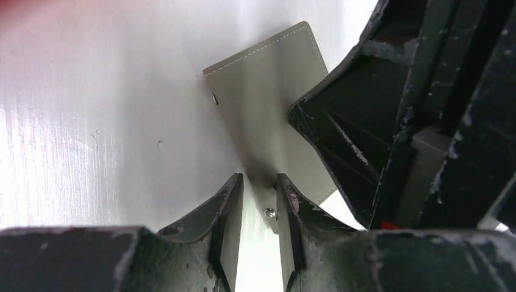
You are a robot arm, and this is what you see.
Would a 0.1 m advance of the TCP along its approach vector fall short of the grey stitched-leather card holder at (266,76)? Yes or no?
No.

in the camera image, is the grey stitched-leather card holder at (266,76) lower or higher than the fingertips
Higher.

